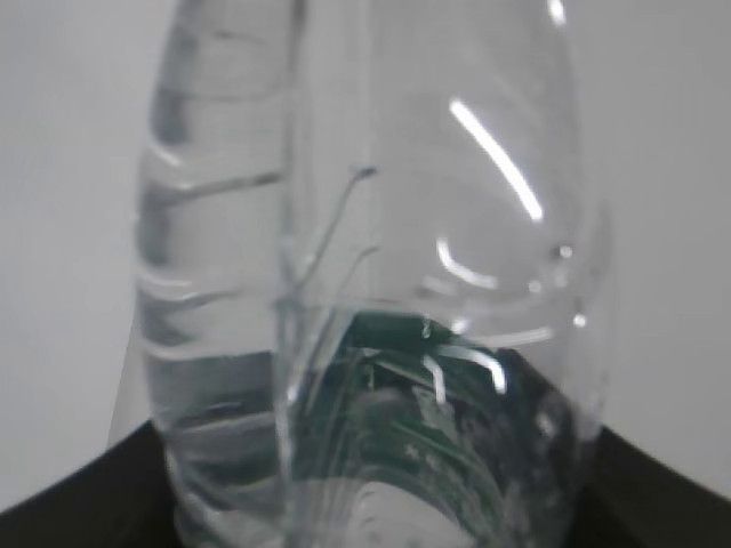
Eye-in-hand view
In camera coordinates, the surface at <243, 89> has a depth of thirty-five centimetres.
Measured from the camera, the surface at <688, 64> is thirty-three centimetres away.
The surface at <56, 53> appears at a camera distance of thirty-five centimetres.
